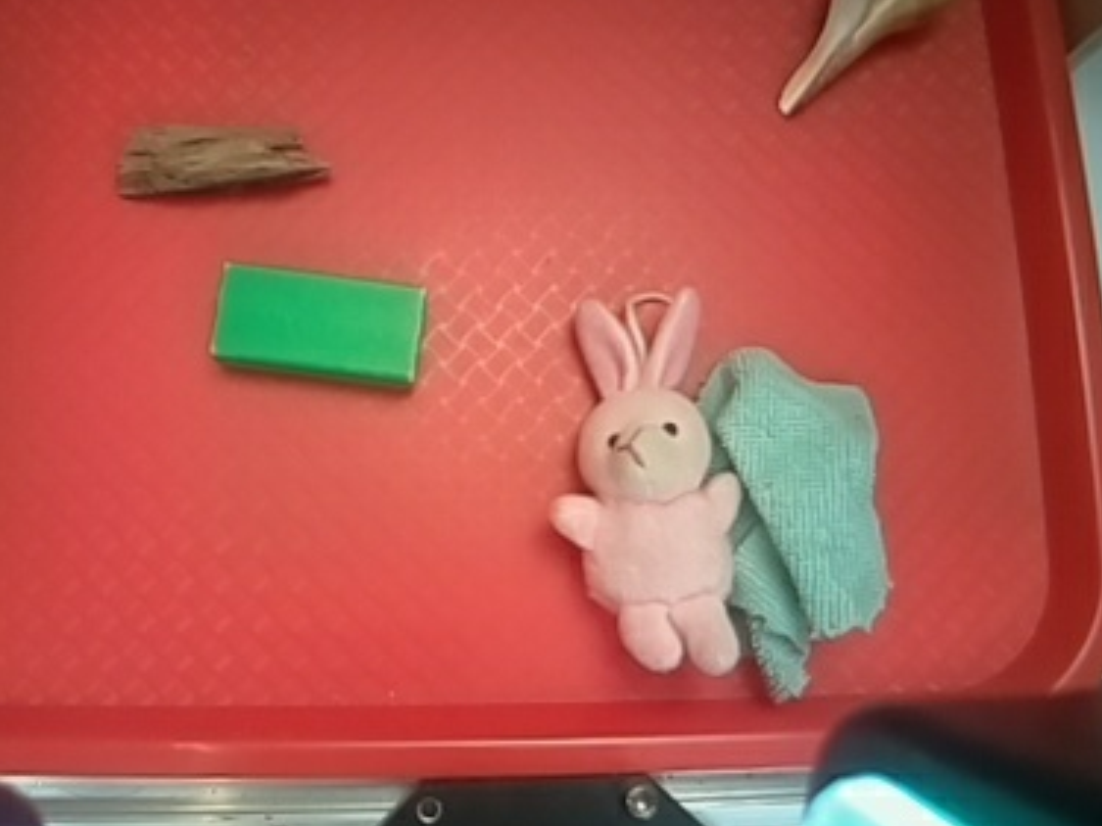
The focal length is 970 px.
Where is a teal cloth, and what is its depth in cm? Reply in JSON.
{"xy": [797, 442], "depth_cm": 28.1}
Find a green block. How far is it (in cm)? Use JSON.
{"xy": [307, 324], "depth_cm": 29.6}
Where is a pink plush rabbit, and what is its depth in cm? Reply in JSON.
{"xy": [653, 530], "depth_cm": 27.4}
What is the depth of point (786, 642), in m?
0.27
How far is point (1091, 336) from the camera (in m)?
0.29
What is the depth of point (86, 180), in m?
0.31
